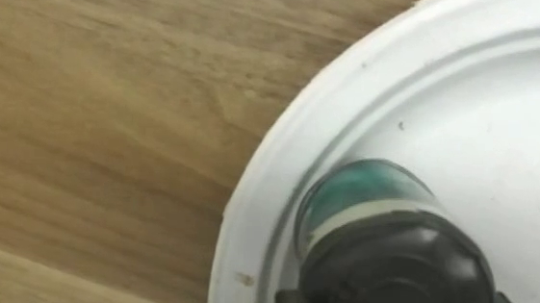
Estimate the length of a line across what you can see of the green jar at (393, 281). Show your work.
Actual span ~ 4.2 cm
Endpoints: (298, 280), (493, 284)
Span in the image = sqrt((493 - 298)**2 + (284 - 280)**2) = 195 px
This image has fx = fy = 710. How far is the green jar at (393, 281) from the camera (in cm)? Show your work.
Distance from the camera = focal length * actual span / span in the image = 710 * 4.2 / 195 = 15.3 cm
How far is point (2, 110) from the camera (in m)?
0.22
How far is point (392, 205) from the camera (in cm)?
16.3
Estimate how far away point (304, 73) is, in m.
0.21
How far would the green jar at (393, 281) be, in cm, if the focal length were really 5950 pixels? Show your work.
Distance from the camera = focal length * actual span / span in the image = 5950 * 4.2 / 195 = 128.2 cm
